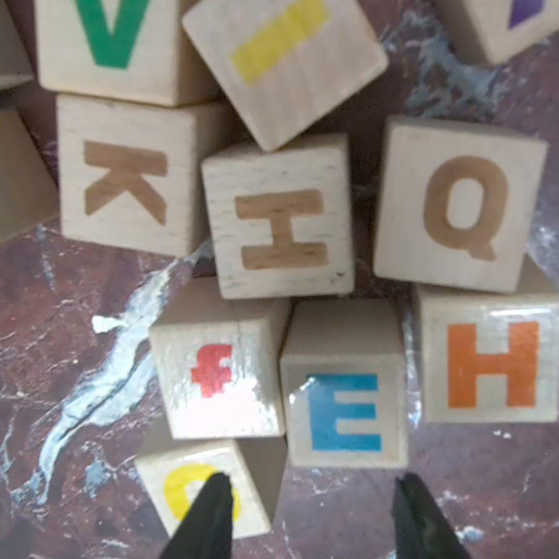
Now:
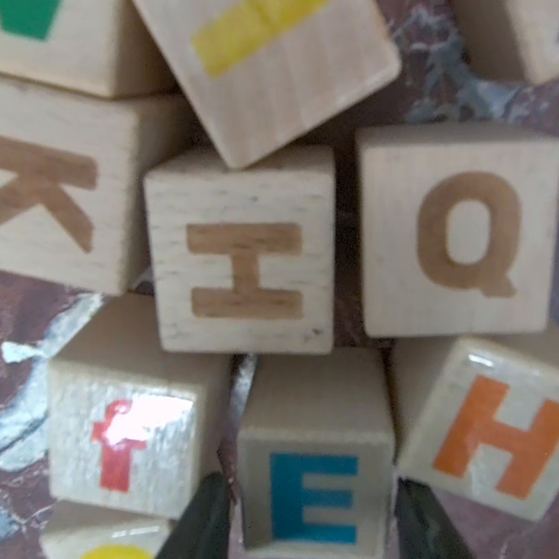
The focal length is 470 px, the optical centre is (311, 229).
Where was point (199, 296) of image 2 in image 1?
[247, 253]
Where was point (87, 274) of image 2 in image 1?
[163, 242]
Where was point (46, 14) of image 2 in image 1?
[126, 50]
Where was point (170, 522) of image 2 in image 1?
[235, 443]
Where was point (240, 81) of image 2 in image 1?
[268, 84]
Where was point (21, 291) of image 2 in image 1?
[106, 272]
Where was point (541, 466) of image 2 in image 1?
[533, 378]
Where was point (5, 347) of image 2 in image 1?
[95, 320]
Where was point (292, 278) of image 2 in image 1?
[317, 233]
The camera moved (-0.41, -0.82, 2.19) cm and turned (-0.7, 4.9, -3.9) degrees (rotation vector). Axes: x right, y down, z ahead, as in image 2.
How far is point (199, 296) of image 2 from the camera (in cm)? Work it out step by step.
In image 1: (247, 253)
Lens distortion: small
Without the rotation = (247, 253) rotated by (0.7, -4.9, 3.9) degrees = (204, 242)
Shift in y = 242 - 296 = -54 px
Pixels from centre = 242 - 229 = 13 px
Depth = (focal length * move down - pixels from centre * move ahead) / shift = (470 * (-0.82) - 13 * 2.19) / (-54) = (-385.4 - 28.47) / (-54) = -413.87 / (-54) = 7.7 cm
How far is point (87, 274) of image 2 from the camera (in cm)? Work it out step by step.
In image 1: (163, 242)
Lens distortion: small
Without the rotation = (163, 242) rotated by (0.7, -4.9, 3.9) degrees = (117, 225)
Shift in y = 225 - 274 = -49 px
Pixels from centre = 225 - 229 = -4 px
Depth = (focal length * move down - pixels from centre * move ahead) / shift = (470 * (-0.82) - (-4) * 2.19) / (-49) = (-385.4 - (-8.76)) / (-49) = -376.64 / (-49) = 7.7 cm
